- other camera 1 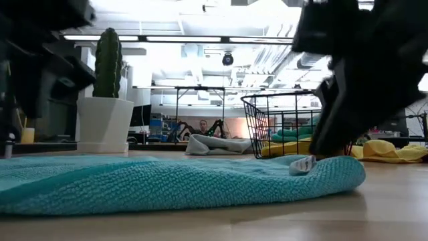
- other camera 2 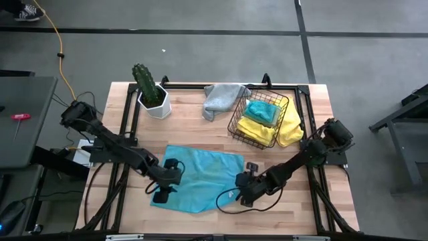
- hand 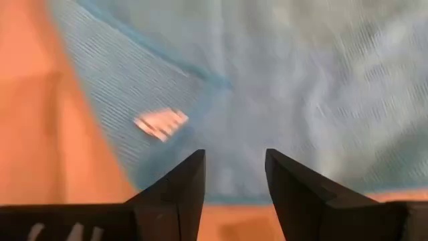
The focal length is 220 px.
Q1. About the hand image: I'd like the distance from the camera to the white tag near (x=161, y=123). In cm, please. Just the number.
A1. 14

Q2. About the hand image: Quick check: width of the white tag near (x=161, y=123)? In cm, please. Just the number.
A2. 2

